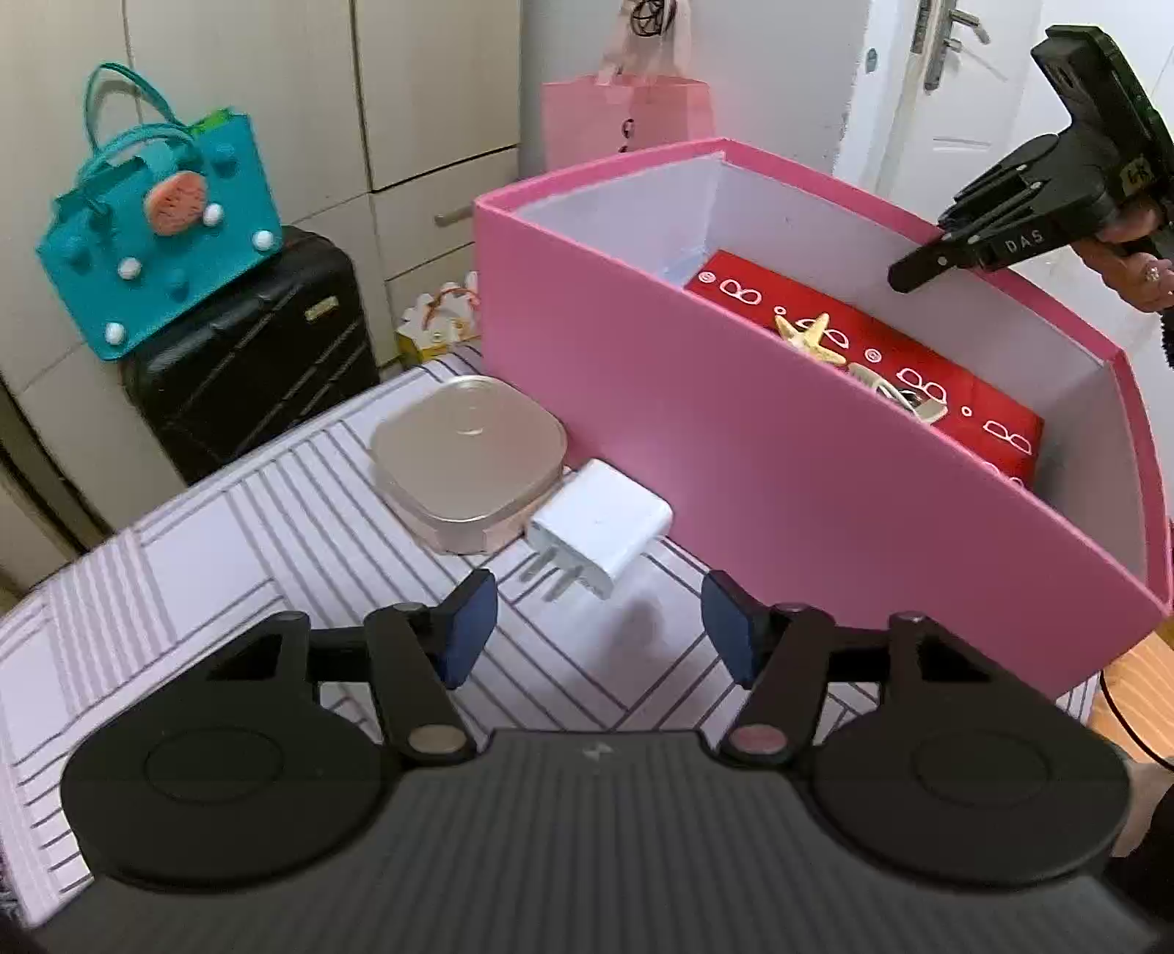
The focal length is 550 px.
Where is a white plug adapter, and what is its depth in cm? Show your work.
Position in the image: (599, 530)
Opposite edges: (548, 500), (626, 569)
Size in pixels = sqrt((626 - 548)**2 + (569 - 500)**2) = 104 px
Real size ~ 4.2 cm
Depth = focal length * real size / size in pixels = 550 * 4.2 / 104 = 22.2 cm
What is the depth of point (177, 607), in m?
0.19
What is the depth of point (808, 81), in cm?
56.5
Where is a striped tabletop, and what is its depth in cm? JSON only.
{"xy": [220, 559], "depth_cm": 20.8}
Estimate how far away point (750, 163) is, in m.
0.32
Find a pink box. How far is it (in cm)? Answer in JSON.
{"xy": [770, 471], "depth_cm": 17.6}
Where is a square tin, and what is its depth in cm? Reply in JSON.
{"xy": [469, 461], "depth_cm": 22.5}
